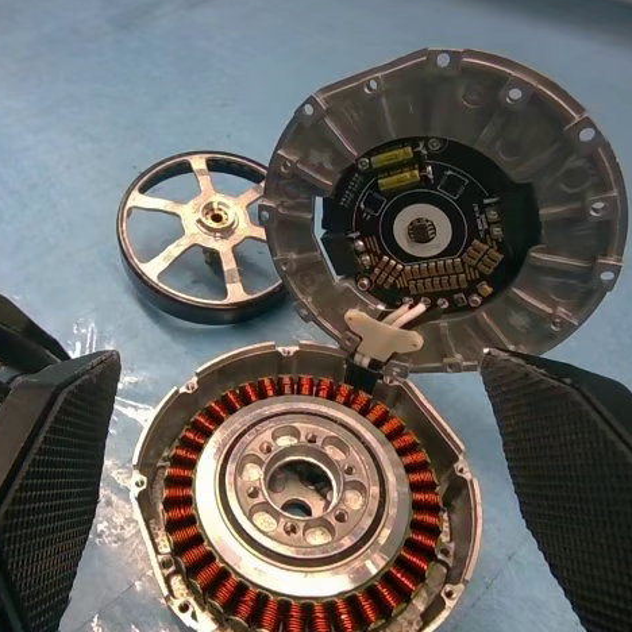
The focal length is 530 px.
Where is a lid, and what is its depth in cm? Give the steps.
Pixel: (459, 182)
Edge pixels: (281, 277), (612, 151)
Span in pixels = √((612 - 281)² + (277 - 151)²) = 354 px
Actual span ≈ 9.3 cm
Distance from the camera = focal length × actual span / span in pixels = 530 × 9.3 / 354 = 13.9 cm
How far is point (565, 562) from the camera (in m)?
0.076
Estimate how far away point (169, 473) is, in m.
0.156
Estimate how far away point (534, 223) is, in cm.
13.1
